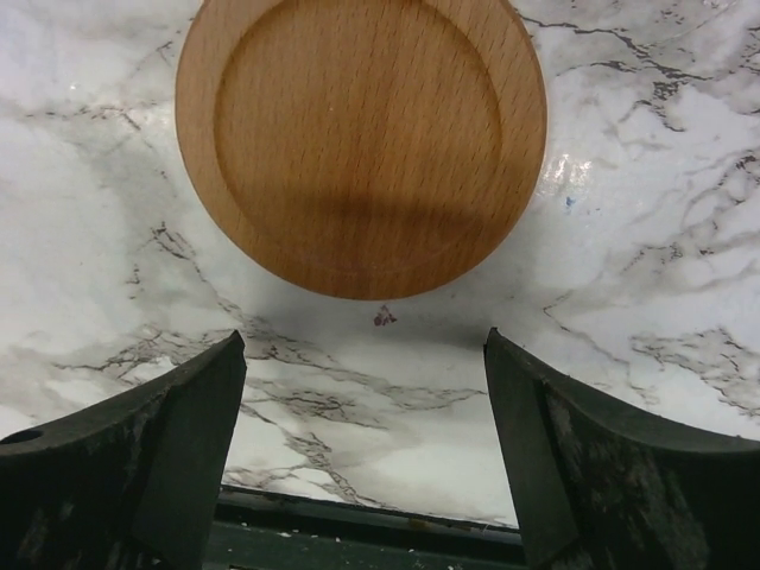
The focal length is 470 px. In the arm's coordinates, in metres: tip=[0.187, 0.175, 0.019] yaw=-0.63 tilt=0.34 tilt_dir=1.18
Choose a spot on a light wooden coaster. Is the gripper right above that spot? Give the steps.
Light wooden coaster: pixel (360, 137)
Where the gripper would land: (366, 336)
Gap right in the image ≈ 0.001 m
Gap up in the image ≈ 0.066 m
Image right, in the arm's axes = (cos(yaw), sin(yaw)) = (cos(-0.63), sin(-0.63)) = (0.808, -0.589)
Image up, in the arm's axes = (-sin(yaw), cos(yaw)) = (0.589, 0.808)
Move = gap right × image right + gap up × image up = 0.001 × (0.808, -0.589) + 0.066 × (0.589, 0.808) = (0.040, 0.053) m
Target = tip + move = (0.187, 0.175) + (0.040, 0.053) = (0.227, 0.228) m
Distance to move = √(0.040² + 0.053²) = 0.066 m
Lined up (within 0.02 m)? 0.066 ≥ 0.02, so no
